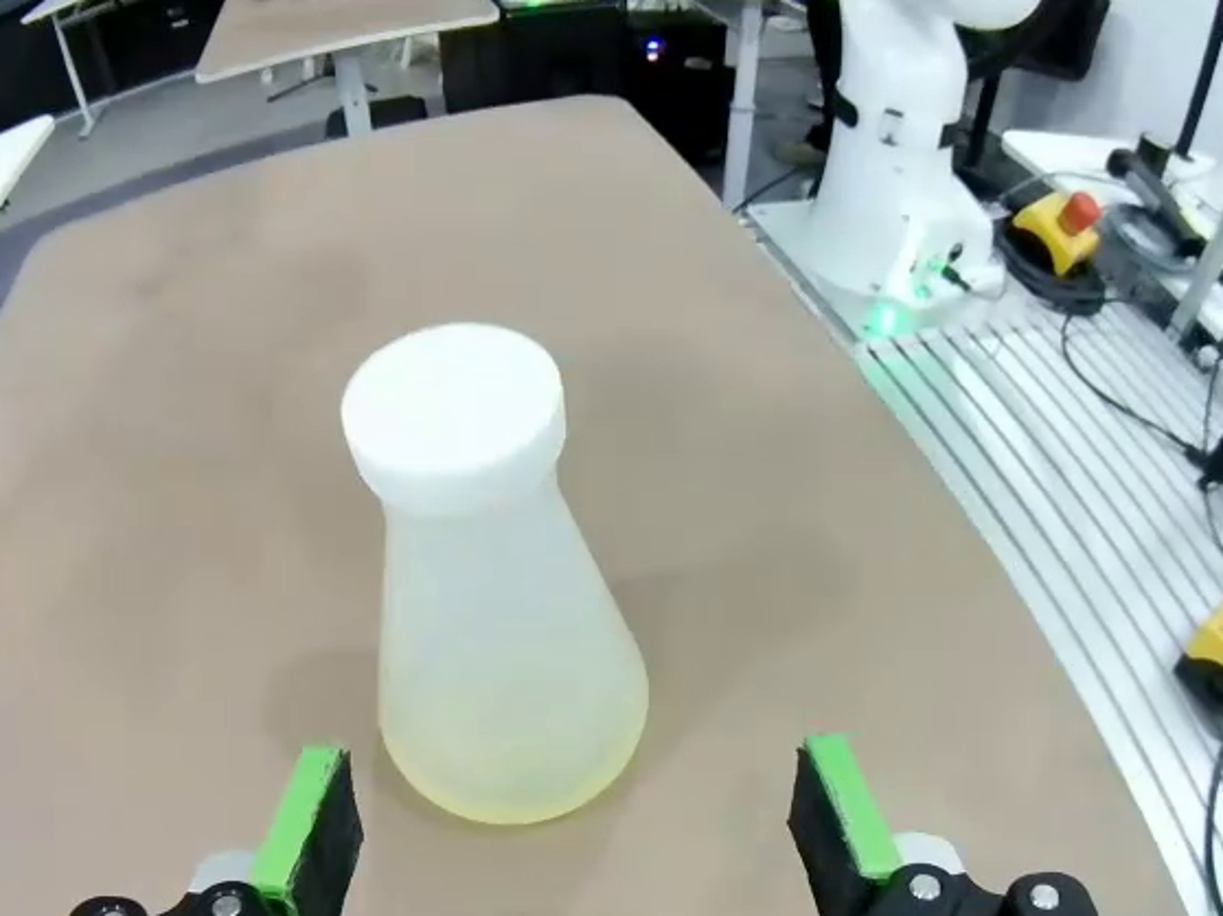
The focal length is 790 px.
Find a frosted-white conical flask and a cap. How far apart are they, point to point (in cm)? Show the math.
Frosted-white conical flask: pixel (516, 684), depth ≈ 22.0 cm
Cap: pixel (456, 410), depth ≈ 17.3 cm
Offset in the image plane ≈ 7.0 cm
Depth offset = 22.0 - 17.3 = 4.7 cm
Straight-line distance = √(offset in the image plane² + depth offset²) = √(7.0² + 4.7²) = 8.4 cm
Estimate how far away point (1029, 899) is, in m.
0.085
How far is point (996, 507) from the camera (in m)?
0.546
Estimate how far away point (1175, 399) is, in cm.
62.2
